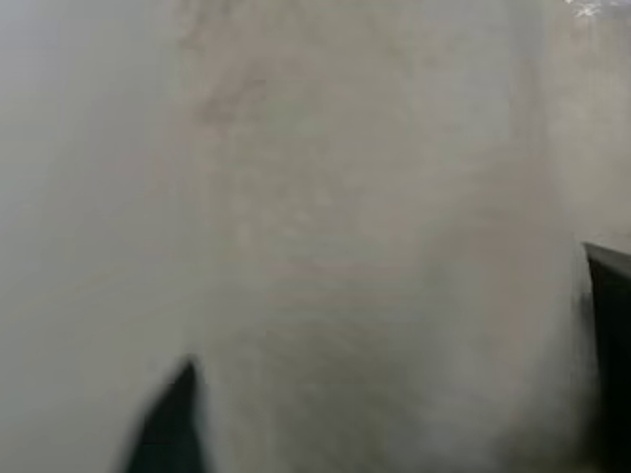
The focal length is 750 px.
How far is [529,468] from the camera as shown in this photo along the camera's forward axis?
7.0 centimetres

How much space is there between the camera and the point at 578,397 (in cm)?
7.4

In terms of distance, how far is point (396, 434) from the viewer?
68 millimetres

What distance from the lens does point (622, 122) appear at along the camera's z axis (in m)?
0.104

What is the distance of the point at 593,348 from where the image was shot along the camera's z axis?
78 mm

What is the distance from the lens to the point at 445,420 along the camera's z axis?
0.069 metres

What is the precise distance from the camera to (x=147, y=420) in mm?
68

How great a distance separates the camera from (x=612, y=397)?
0.074 metres
